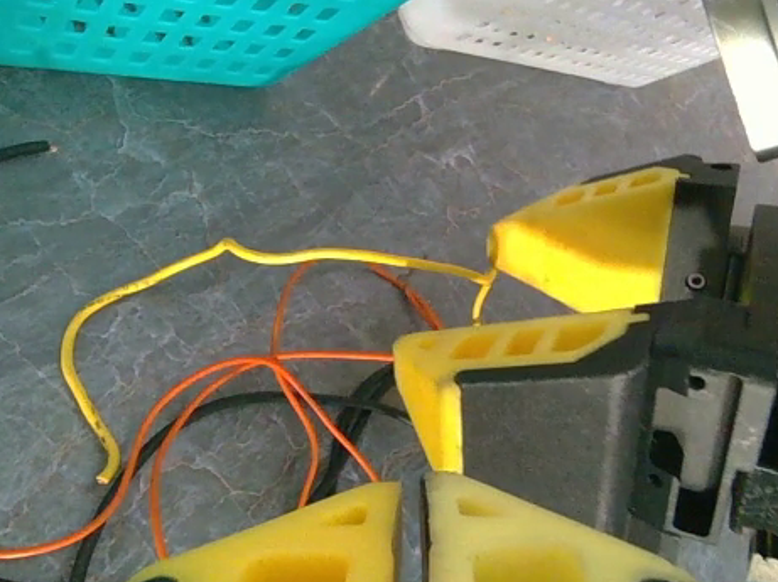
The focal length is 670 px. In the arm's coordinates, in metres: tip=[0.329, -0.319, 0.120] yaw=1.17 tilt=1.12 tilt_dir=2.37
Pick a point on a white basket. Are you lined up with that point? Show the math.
White basket: at (608, 10)
Going straight down, the gripper lands at: (170, 576)
Gap right in the picture ≈ 0.124 m
Gap up in the picture ≈ 0.223 m
Picture right, in the arm's axes = (cos(yaw), sin(yaw)) = (cos(1.17), sin(1.17)) = (0.390, 0.921)
Picture up, in the arm's axes = (-sin(yaw), cos(yaw)) = (-0.921, 0.390)
Move = gap right × picture right + gap up × picture up = 0.124 × (0.390, 0.921) + 0.223 × (-0.921, 0.390) = (-0.157, 0.201) m
Goal = tip + move = (0.329, -0.319) + (-0.157, 0.201) = (0.172, -0.118) m
Distance to move = √((-0.157)² + 0.201²) = 0.255 m
Lined up (within 0.02 m)? 0.255 ≥ 0.02, so no
